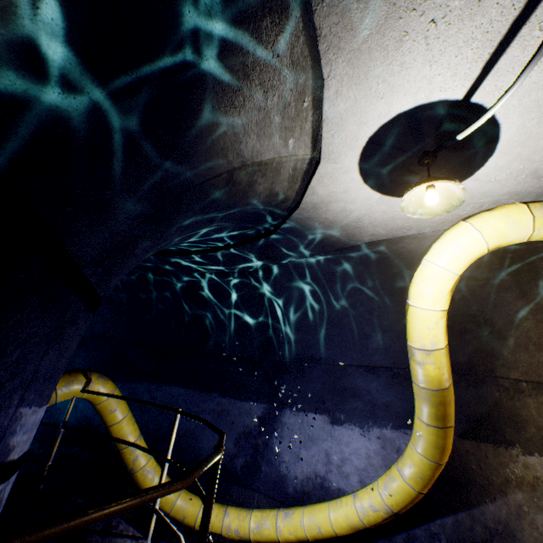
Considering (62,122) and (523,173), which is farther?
(523,173)

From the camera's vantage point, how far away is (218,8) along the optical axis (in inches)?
65.0

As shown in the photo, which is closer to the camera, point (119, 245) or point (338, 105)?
point (338, 105)

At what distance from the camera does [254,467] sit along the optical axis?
564 cm

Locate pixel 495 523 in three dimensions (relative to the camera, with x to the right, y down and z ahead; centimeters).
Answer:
(291, 327, 352)

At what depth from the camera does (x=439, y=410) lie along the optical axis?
3.17 m

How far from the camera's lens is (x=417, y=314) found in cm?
309

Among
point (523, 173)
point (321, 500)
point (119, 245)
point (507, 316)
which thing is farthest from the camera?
point (321, 500)

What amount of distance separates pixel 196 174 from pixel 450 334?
171 inches

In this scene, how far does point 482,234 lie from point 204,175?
2.84m

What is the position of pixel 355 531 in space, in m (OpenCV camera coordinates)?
(1.20, 3.71, 3.87)

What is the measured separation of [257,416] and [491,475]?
4.08 metres

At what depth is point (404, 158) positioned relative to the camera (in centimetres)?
253

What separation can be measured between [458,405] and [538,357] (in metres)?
1.36

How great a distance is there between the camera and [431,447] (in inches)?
129

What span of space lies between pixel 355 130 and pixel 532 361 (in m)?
4.39

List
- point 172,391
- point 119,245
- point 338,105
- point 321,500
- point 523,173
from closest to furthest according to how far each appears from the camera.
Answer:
point 338,105
point 119,245
point 523,173
point 321,500
point 172,391

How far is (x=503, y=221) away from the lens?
273 cm

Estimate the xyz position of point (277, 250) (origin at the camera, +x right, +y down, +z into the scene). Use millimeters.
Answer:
(93, -349, 4559)

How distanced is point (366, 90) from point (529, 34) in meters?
0.92

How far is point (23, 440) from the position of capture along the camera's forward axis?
1.92m

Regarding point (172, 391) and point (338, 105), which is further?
point (172, 391)

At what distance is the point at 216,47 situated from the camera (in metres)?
1.80
